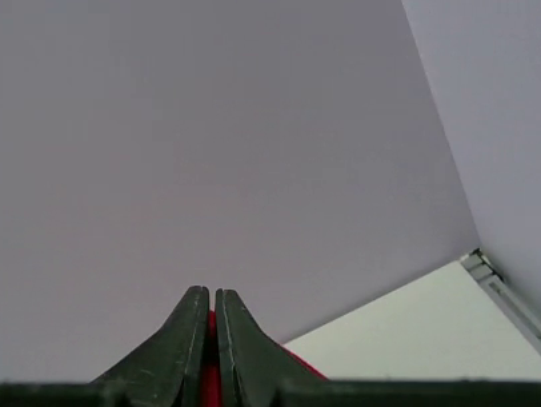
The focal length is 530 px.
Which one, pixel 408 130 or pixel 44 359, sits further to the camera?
pixel 44 359

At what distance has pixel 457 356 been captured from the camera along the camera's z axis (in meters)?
0.771

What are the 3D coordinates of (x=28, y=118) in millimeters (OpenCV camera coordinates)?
(-305, -108, 637)

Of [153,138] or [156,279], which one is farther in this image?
[156,279]

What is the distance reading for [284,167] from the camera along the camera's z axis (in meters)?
0.762

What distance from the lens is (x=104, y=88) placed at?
2.112 feet

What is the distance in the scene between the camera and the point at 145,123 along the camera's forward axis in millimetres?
680

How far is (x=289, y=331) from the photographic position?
0.936m

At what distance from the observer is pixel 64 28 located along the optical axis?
1.956 ft

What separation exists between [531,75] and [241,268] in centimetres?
48.6

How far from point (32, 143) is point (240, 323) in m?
0.632

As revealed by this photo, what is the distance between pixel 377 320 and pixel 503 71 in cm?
46.0

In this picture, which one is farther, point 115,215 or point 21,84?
point 115,215

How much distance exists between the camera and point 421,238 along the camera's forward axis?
89.1 cm

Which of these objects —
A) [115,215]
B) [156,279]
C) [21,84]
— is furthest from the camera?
[156,279]

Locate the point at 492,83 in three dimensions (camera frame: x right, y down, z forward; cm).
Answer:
(23.5, -12.8, 59.2)

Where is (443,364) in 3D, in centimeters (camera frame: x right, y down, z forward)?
(24.6, 23.2, 77.0)

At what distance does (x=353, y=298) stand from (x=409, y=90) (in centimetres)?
37.0

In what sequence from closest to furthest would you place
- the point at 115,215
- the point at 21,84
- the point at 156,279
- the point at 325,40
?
1. the point at 21,84
2. the point at 325,40
3. the point at 115,215
4. the point at 156,279

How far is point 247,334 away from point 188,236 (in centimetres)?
69.2

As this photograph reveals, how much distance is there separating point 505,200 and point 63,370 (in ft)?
2.426

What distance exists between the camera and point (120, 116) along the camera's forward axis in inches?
26.27

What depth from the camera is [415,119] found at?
77.3 cm
